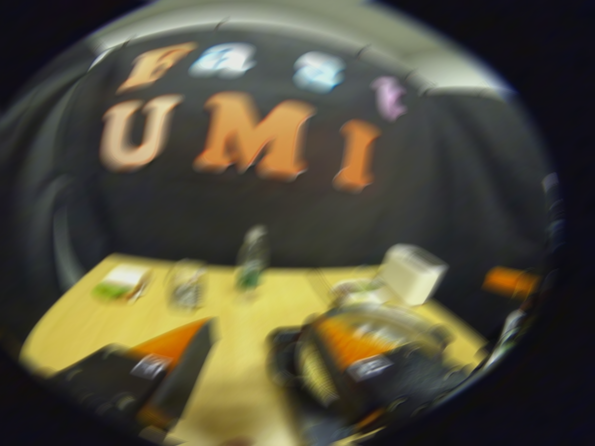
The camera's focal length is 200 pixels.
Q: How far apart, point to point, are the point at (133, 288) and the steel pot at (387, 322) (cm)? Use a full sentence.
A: From the point at (133, 288) to the steel pot at (387, 322) it is 59.9cm.
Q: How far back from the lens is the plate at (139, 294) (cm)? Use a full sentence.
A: From the lens, the plate at (139, 294) is about 36.0cm away.
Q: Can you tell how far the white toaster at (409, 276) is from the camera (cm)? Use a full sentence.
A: The image puts the white toaster at (409, 276) at a depth of 51.1cm.
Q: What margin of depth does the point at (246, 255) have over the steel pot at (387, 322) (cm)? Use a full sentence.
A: Relative to the steel pot at (387, 322), the point at (246, 255) is further back by 12.4cm.
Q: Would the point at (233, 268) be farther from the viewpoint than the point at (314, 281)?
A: yes
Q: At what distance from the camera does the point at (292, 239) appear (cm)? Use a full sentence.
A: The camera depth at the point at (292, 239) is 78.2cm.
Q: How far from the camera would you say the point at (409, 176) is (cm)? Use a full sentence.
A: The point at (409, 176) sits 85.7cm from the camera.
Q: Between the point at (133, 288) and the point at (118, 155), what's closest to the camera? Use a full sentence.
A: Comparing the point at (133, 288) with the point at (118, 155), the nearer to the camera is the point at (133, 288).
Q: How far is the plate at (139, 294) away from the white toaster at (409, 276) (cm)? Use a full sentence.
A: The straight-line distance between the plate at (139, 294) and the white toaster at (409, 276) is 76.1cm.
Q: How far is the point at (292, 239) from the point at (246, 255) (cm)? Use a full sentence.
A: Taking depth into account, the point at (292, 239) and the point at (246, 255) are 33.1cm apart.
